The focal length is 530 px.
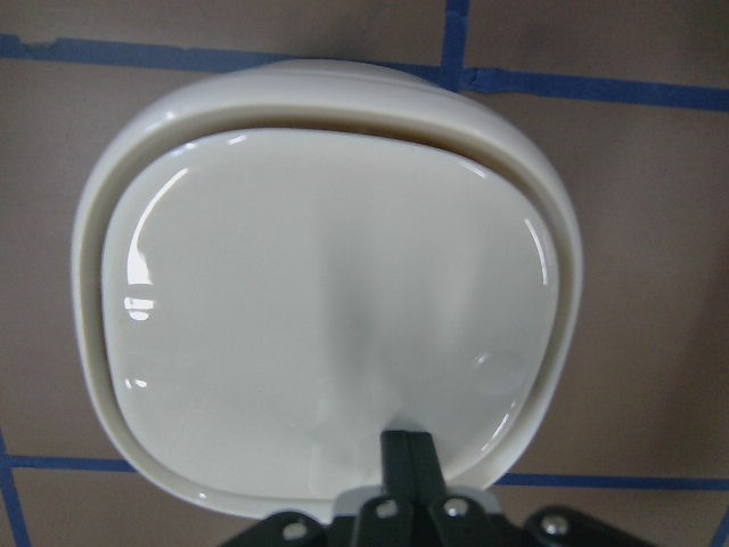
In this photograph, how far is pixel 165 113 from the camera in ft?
0.394

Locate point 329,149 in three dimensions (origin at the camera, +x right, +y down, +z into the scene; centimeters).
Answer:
(-0.9, -2.6, 11.6)

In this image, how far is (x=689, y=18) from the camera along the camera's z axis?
0.758ft

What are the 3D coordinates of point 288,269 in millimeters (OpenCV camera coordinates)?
(-20, 0, 128)

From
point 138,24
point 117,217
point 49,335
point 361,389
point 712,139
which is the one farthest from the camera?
point 49,335

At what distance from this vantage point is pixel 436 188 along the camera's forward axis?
0.395ft

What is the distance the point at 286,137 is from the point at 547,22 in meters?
0.170

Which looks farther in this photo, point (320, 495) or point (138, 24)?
point (138, 24)

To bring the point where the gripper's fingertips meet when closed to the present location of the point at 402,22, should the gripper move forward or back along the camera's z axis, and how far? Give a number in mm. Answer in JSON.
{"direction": "forward", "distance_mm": 69}

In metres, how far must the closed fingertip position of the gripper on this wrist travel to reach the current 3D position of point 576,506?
0.254

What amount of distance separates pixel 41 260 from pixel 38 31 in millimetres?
110

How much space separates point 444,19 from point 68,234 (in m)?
0.207

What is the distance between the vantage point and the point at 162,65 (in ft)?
0.762

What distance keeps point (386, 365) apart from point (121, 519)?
11.86 inches

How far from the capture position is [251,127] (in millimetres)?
121

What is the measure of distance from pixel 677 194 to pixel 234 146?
239 mm

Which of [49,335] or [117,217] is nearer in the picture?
[117,217]

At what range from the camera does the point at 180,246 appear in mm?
125

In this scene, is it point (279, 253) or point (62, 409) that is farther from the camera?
point (62, 409)

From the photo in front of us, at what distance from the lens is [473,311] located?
0.441 feet

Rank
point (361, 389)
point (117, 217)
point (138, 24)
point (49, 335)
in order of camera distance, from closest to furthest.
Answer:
point (117, 217)
point (361, 389)
point (138, 24)
point (49, 335)

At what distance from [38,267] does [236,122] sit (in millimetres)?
207

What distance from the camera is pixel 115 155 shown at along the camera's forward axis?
0.123 meters

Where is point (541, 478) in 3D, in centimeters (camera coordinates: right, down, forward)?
(11.1, 13.6, 34.3)

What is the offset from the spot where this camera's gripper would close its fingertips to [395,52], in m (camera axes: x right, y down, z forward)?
(0.000, -0.156, 0.074)

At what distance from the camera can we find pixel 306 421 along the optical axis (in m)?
0.147

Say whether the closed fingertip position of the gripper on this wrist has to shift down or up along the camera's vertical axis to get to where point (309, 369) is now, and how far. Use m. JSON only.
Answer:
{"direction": "up", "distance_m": 0.034}
